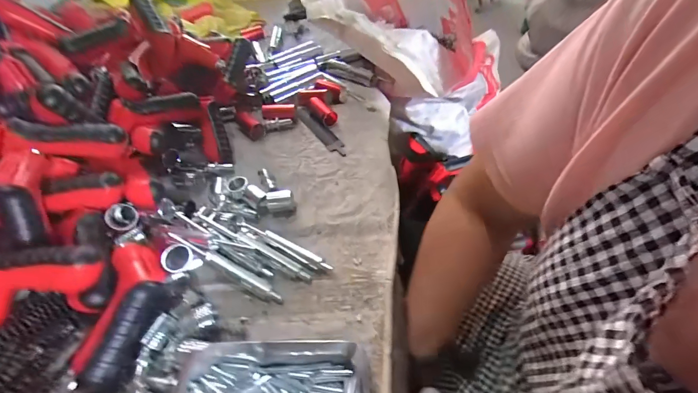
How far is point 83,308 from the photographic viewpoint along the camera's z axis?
12.24 inches

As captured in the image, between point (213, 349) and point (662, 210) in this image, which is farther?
point (213, 349)

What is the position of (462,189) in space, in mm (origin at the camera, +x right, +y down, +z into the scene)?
(122, -8, 341)

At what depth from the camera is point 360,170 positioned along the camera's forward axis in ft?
1.617

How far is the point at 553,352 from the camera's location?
0.230m

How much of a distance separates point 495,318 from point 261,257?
0.349 meters

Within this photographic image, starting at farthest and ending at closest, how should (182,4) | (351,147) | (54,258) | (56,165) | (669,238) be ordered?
(182,4)
(351,147)
(56,165)
(54,258)
(669,238)

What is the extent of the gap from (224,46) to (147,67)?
5.49 inches

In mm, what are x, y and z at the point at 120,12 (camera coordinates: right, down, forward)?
(-409, -330, 570)

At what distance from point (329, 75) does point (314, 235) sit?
42.2 cm

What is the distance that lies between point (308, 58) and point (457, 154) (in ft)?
1.487

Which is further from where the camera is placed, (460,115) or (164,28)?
(460,115)

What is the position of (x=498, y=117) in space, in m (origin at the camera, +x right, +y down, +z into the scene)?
(0.126, -0.067, 0.267)

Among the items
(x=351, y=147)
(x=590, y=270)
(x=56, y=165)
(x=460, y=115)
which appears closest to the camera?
(x=590, y=270)

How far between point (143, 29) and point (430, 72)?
0.497 m

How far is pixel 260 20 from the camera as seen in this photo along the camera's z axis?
3.188ft

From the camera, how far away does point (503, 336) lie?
45.5 centimetres

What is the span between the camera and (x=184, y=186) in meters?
0.487

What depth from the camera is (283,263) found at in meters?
0.376

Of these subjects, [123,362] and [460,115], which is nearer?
[123,362]

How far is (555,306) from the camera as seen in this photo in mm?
216

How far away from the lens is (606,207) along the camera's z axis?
0.599 ft

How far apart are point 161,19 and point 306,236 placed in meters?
0.471
